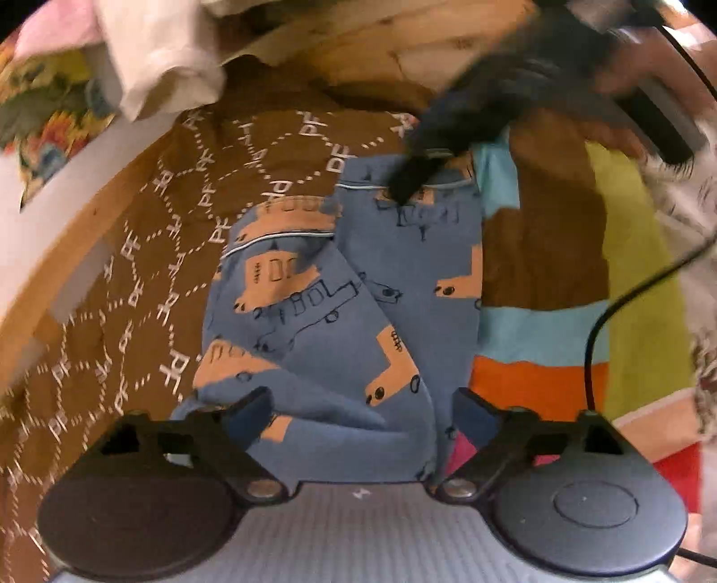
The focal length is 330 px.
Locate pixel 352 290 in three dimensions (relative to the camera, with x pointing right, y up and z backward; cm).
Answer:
(-0.7, 1.5, -24.5)

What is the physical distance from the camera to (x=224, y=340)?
0.735 feet

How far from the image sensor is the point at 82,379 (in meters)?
0.28

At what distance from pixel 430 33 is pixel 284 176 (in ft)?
0.97

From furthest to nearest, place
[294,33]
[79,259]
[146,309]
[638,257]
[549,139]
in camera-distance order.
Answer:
1. [294,33]
2. [79,259]
3. [146,309]
4. [549,139]
5. [638,257]

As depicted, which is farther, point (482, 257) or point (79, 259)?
point (79, 259)

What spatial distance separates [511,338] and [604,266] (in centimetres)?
8.1

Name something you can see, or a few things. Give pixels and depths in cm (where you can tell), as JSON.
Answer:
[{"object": "brown fabric spread", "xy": [179, 215], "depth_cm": 36.3}, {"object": "thin white-piped hems", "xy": [280, 235], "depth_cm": 24.9}, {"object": "thin black cable", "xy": [589, 360]}]

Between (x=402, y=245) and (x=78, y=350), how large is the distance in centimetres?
39.8

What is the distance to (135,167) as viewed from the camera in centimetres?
38.7

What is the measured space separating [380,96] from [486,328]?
28.7 centimetres

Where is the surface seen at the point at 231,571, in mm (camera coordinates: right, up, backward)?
(-20, -41, -37)

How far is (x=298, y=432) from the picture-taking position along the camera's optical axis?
0.582 feet

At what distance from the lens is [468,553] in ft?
0.14

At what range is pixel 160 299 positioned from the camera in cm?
29.3

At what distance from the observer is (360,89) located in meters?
0.35

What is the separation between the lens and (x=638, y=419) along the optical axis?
137 mm

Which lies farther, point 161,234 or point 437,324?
point 161,234
